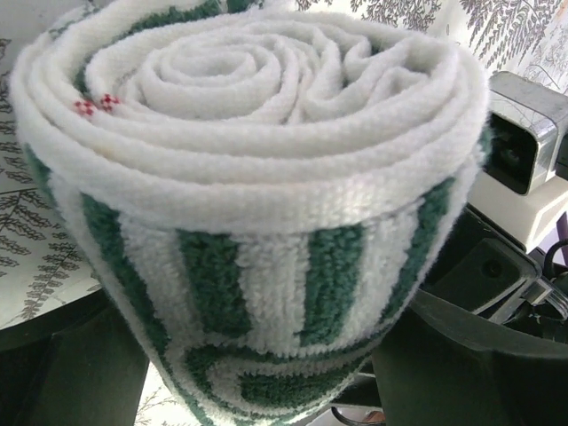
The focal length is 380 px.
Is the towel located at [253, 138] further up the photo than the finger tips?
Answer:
yes
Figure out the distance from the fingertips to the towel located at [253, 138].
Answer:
102 mm
